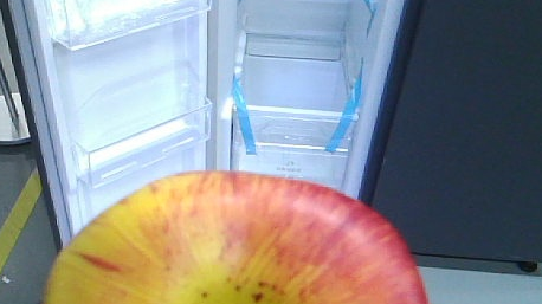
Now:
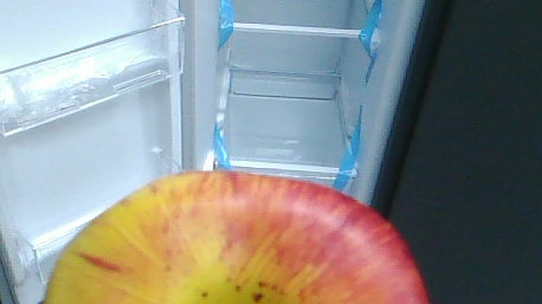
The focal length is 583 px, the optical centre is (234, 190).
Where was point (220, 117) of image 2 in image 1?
[238, 70]
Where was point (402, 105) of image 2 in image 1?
[397, 49]
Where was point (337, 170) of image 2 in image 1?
[341, 114]
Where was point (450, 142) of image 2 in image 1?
[437, 80]
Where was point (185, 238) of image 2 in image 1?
moved
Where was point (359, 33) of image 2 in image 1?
out of view
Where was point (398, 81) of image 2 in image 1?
[393, 28]
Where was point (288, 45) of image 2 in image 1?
[298, 11]
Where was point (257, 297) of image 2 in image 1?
moved
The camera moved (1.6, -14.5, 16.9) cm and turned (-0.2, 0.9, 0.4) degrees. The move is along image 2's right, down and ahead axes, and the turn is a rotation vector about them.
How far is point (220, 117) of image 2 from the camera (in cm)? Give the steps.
In image 1: (238, 70)
Lens distortion: small
With the camera's turn undone = (238, 70) rotated by (0.2, -0.9, -0.4) degrees = (228, 68)
Disparity in y = 68 - 117 = -49 px
Pixels from centre = 68 - 190 = -122 px
Depth = (focal length * move down - pixels from centre * move ahead) / disparity = (583 * (-14.5) - (-122) * 16.9) / (-49) = (-8453.5 - (-2061.8)) / (-49) = -6391.7 / (-49) = 130.4 cm
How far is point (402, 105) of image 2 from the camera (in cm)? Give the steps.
In image 1: (397, 49)
Lens distortion: small
With the camera's turn undone = (397, 49) rotated by (0.2, -0.9, -0.4) degrees = (386, 46)
Disparity in y = 46 - 105 = -59 px
Pixels from centre = 46 - 190 = -144 px
Depth = (focal length * move down - pixels from centre * move ahead) / disparity = (583 * (-14.5) - (-144) * 16.9) / (-59) = (-8453.5 - (-2433.6)) / (-59) = -6019.9 / (-59) = 102.0 cm
